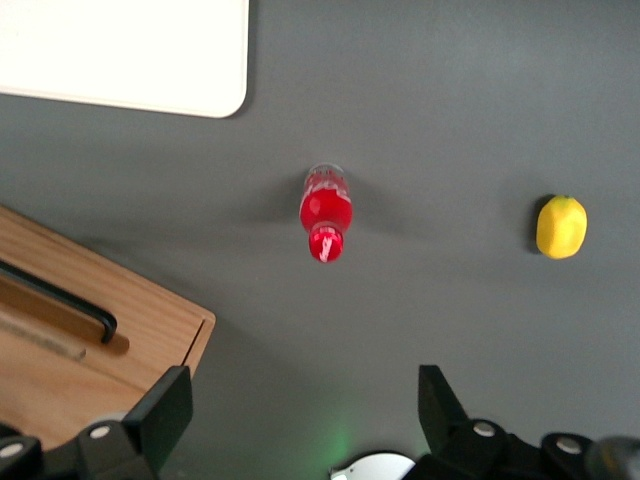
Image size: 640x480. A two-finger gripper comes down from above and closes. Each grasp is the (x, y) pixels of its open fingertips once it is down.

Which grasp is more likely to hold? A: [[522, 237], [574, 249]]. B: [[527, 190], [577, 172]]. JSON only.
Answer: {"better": "A", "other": "misses"}

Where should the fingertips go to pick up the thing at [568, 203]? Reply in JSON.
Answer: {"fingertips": [[537, 253], [573, 192]]}

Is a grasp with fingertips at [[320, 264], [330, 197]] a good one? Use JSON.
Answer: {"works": true}

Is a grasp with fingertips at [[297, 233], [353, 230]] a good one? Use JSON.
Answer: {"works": true}

